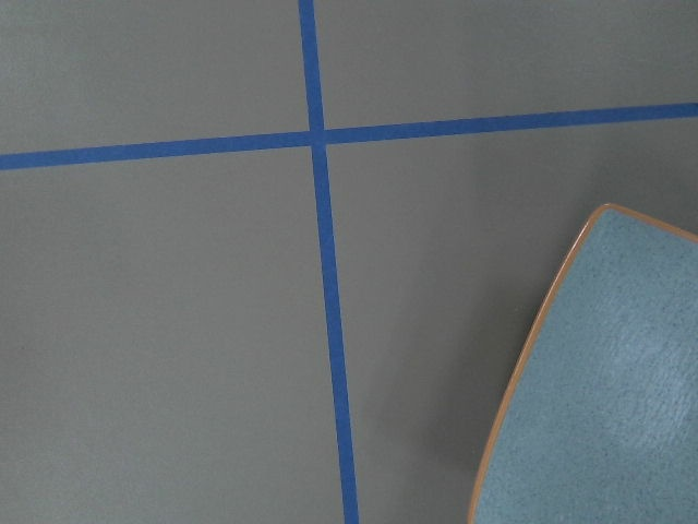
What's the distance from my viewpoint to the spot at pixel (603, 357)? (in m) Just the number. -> 0.306
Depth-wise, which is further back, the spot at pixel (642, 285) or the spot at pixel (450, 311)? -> spot at pixel (450, 311)
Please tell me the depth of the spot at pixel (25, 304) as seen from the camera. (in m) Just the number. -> 0.336
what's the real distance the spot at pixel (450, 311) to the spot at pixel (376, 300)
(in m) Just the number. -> 0.052
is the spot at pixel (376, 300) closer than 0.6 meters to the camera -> yes
